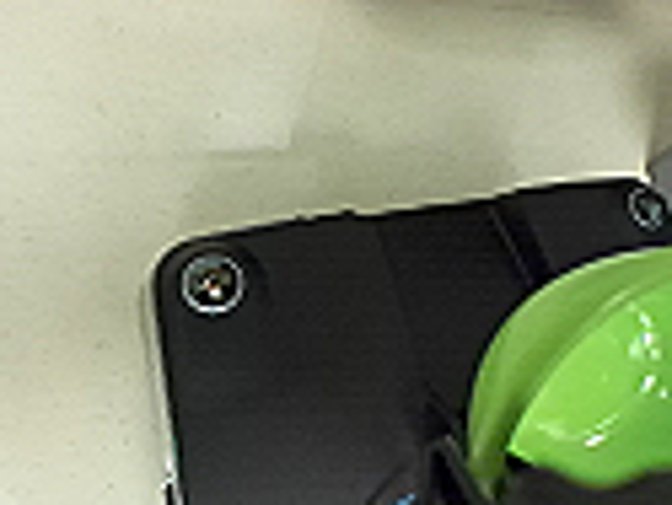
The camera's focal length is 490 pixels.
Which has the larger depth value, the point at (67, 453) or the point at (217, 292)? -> the point at (67, 453)
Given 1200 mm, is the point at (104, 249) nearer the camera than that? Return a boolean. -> true
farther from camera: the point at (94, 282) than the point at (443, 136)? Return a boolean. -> false
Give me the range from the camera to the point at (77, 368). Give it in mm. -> 714 mm
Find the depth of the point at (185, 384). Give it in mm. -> 437 mm
